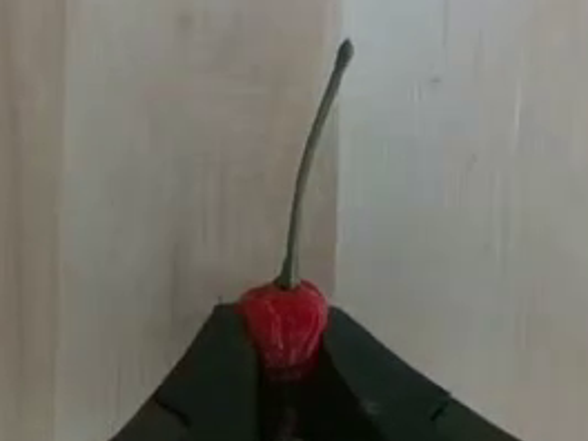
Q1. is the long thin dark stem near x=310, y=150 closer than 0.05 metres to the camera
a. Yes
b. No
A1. b. No

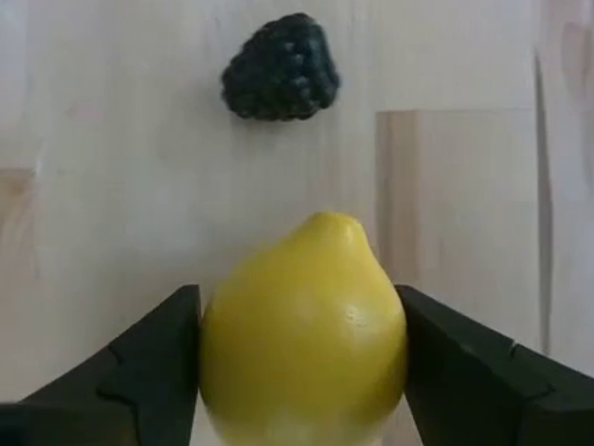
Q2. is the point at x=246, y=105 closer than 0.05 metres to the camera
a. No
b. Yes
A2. a. No

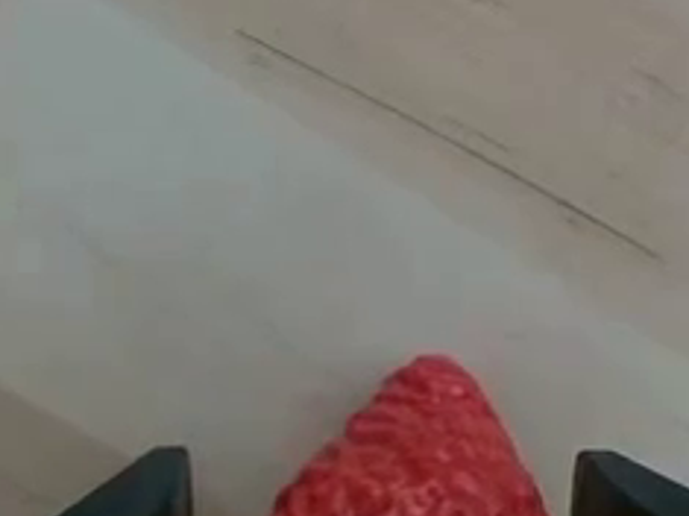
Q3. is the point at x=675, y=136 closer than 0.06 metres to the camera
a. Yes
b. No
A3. b. No

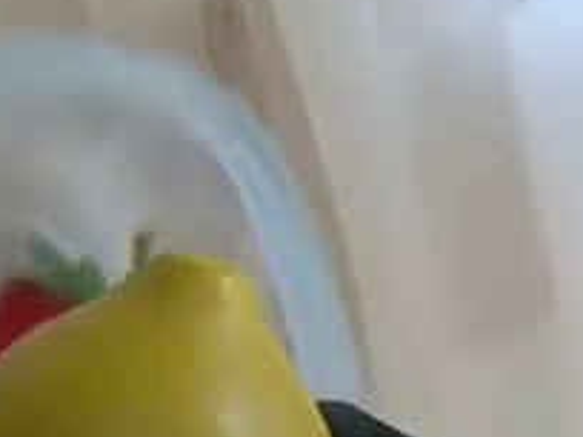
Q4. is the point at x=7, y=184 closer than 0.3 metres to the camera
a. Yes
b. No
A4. a. Yes

